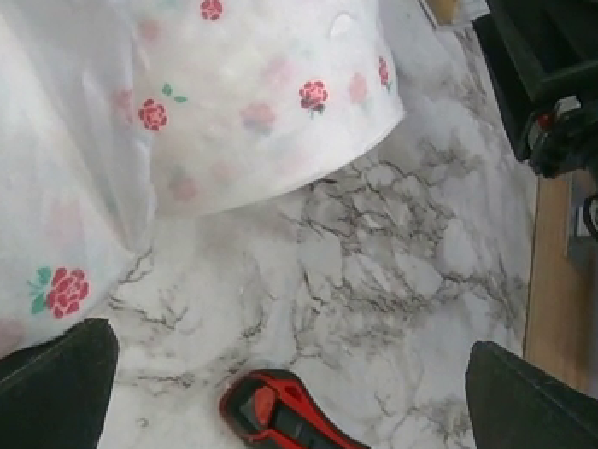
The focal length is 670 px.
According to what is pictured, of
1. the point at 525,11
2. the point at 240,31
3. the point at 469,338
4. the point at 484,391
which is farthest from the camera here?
the point at 469,338

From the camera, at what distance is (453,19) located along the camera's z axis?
538mm

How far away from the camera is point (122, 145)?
132mm

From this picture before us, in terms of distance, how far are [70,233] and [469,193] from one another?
0.469 metres

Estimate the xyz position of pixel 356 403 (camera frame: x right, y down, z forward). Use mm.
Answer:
(35, 109, 401)

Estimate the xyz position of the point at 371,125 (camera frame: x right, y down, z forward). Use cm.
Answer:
(2.3, -3.1, 21.8)

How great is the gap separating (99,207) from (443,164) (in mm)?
417

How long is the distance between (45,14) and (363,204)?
0.306m

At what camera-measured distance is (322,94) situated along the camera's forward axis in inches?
7.95

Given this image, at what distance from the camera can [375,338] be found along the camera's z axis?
42.1 centimetres

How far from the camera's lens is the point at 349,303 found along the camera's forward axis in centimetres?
39.7

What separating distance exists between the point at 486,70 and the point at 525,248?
0.622 feet

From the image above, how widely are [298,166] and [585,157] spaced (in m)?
0.209

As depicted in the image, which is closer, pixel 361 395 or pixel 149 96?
pixel 149 96

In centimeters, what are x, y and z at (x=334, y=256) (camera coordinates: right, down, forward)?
(2.0, 1.9, 38.6)

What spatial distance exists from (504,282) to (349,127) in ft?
1.506

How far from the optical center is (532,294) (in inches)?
26.88

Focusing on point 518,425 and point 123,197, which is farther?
point 123,197

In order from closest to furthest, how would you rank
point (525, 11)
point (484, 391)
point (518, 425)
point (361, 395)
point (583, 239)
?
point (518, 425)
point (484, 391)
point (525, 11)
point (361, 395)
point (583, 239)

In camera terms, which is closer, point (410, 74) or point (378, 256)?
point (378, 256)

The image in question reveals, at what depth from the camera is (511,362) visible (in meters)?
0.121

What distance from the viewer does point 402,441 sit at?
0.448 metres

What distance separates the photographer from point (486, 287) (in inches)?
22.93
